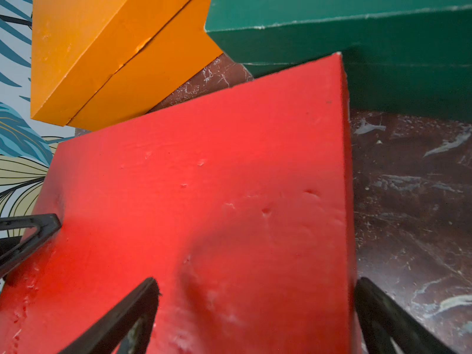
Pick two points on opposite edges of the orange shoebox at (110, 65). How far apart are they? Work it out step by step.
Real size ≈ 28.6 cm
Edge pixels: (32, 65), (206, 65)
Apparent size = 206 − 32 = 174 px
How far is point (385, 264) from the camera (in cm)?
17.7
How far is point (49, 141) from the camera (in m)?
0.518
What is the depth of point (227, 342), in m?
0.094
